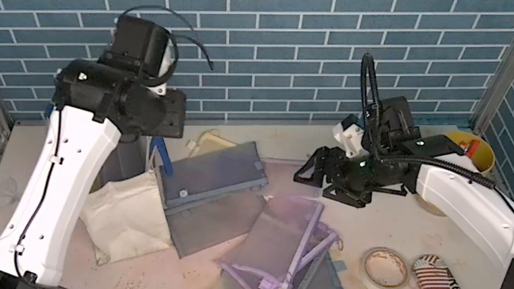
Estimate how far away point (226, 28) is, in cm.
106.4
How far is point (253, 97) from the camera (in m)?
1.22
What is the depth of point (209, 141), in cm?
118.6
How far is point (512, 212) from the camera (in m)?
0.56
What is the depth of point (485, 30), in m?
1.07
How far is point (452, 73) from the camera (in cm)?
116.5
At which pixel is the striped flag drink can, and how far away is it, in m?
(438, 284), 0.927 m
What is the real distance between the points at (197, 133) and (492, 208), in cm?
74.5
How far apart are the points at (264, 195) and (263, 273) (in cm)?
20.0
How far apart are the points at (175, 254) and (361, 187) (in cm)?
40.6
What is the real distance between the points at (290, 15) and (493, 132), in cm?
60.7
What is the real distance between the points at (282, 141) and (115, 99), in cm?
75.1
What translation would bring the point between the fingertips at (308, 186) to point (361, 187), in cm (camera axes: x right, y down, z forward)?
6.7, -0.3, -10.7
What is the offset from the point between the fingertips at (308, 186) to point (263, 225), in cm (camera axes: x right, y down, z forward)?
-7.0, 8.4, 12.8
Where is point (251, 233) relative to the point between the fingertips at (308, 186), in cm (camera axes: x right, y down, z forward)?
-9.7, 9.8, 10.5
